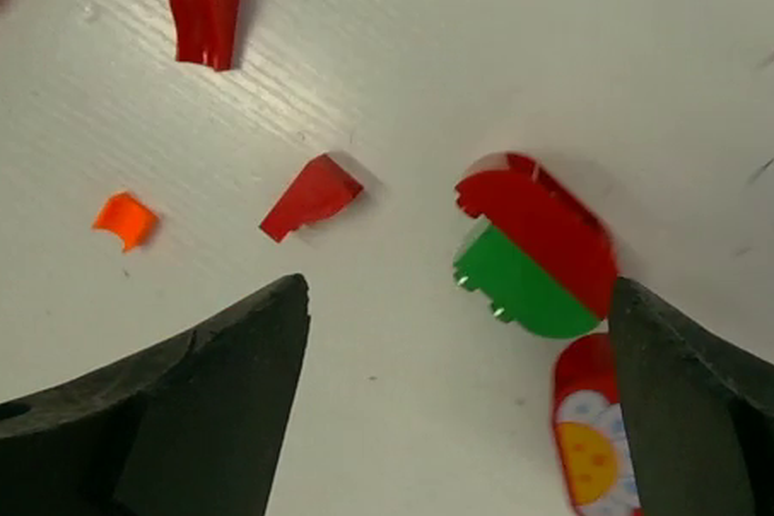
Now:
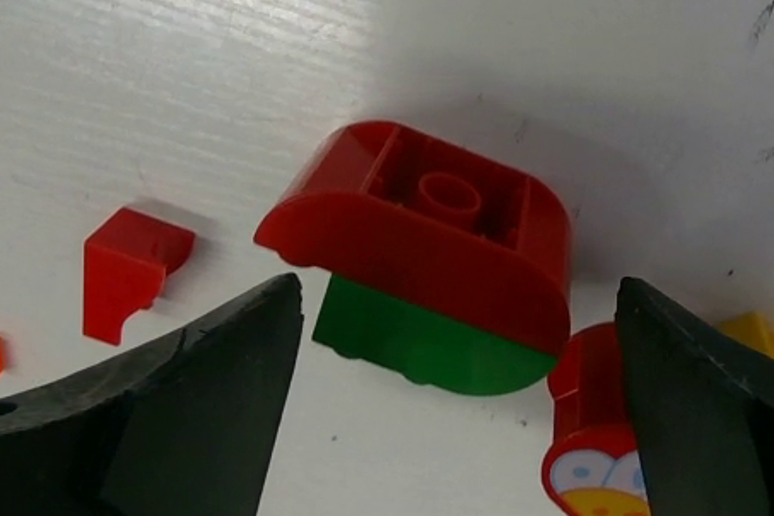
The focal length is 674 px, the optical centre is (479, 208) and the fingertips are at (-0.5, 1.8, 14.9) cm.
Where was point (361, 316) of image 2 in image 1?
[493, 259]
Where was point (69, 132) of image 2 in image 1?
[319, 95]
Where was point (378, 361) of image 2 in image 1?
[489, 293]
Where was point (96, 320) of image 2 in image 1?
[276, 220]
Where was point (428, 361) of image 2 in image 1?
[519, 302]
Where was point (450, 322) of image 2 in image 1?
[547, 278]
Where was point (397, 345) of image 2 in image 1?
[505, 286]
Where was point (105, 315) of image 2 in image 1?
[285, 218]
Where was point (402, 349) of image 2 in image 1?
[507, 289]
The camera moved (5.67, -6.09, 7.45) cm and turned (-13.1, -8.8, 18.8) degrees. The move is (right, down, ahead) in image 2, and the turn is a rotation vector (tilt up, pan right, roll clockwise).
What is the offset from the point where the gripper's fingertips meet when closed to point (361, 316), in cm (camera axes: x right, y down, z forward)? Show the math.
Match in image 1: (493, 259)
Lens distortion: small
With the camera's turn undone = (493, 259) rotated by (13.1, 8.8, -18.8) degrees = (588, 81)
Shift in y = 81 − 316 = -235 px
Pixels from centre = 81 − 208 = -127 px
Depth = (focal length × move down − pixels from centre × move ahead) / shift = (674 × (-6.09) − (-127) × 7.45) / (-235) = (-4104.66 − (-946.15)) / (-235) = -3158.51 / (-235) = 13.4 cm
Right of the camera = (x − centre x) × depth / focal length = (361 − 479) × 13.4 / 674 = -2.3 cm
Down from the camera = (y − centre y) × depth / focal length = (316 − 208) × 13.4 / 674 = 2.1 cm
From the fingertips = (right, down, depth) − fingertips = (-2.3, 2.1, 13.4) − (-0.5, 1.8, 14.9) = (-1.8, 0.3, -1.5) cm
Is that point where the fingertips would close? yes
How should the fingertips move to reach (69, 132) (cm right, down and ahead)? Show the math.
Match in image 1: (319, 95)
Lens distortion: small
With the camera's turn undone = (319, 95) rotated by (13.1, 8.8, -18.8) degrees = (364, -20)
Shift in x = 364 − 69 = 295 px
Pixels from centre = 364 − 479 = -115 px
Depth = (focal length × move right − pixels from centre × move ahead) / shift = (674 × 5.67 − (-115) × 7.45) / 295 = (3821.58 − (-856.75)) / 295 = 4678.33 / 295 = 15.9 cm
Right of the camera = (x − centre x) × depth / focal length = (69 − 479) × 15.9 / 674 = -9.7 cm
Down from the camera = (y − centre y) × depth / focal length = (132 − 208) × 15.9 / 674 = -1.8 cm
From the fingertips = (right, down, depth) − fingertips = (-9.7, -1.8, 15.9) − (-0.5, 1.8, 14.9) = (-9.2, -3.6, 1.0) cm
Is that point where the fingertips would close? no
